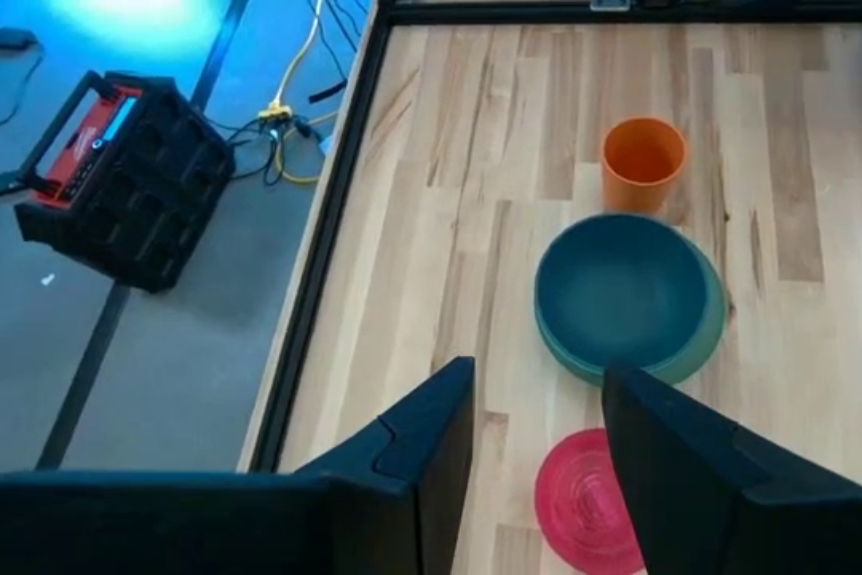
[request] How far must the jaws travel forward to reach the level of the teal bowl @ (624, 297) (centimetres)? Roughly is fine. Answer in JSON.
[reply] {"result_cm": 38}
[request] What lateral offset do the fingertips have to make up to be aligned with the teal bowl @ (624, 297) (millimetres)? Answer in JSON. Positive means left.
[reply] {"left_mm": -120}
